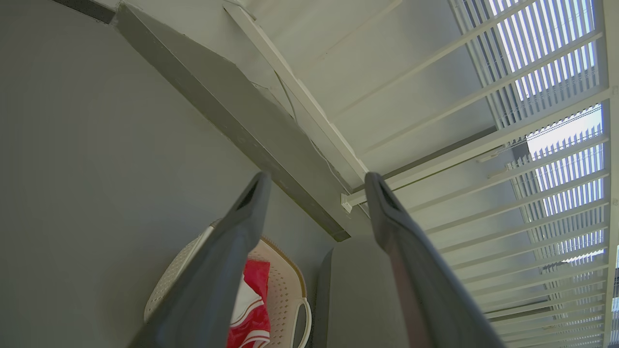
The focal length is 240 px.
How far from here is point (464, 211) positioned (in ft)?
3.58

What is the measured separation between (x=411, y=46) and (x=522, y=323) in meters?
1.85

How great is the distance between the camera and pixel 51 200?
14.10 inches

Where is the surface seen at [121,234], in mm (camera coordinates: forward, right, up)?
(422, -345, -126)

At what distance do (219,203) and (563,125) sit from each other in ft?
3.99

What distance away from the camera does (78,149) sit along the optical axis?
0.42 meters

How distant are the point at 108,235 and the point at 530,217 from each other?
4.968ft

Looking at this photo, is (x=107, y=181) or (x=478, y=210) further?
(x=478, y=210)

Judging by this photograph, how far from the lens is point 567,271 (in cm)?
114.6

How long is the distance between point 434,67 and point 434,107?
175mm

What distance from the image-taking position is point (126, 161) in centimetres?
48.3

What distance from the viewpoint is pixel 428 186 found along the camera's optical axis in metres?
1.19

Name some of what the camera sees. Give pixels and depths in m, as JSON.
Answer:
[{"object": "basket", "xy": [285, 282], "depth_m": 0.566}]

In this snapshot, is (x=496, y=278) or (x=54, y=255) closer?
(x=54, y=255)

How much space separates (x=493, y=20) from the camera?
64.3 cm

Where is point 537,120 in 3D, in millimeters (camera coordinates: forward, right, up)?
(781, 796, 160)

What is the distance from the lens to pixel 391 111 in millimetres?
1061

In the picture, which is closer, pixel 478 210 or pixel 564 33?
pixel 564 33
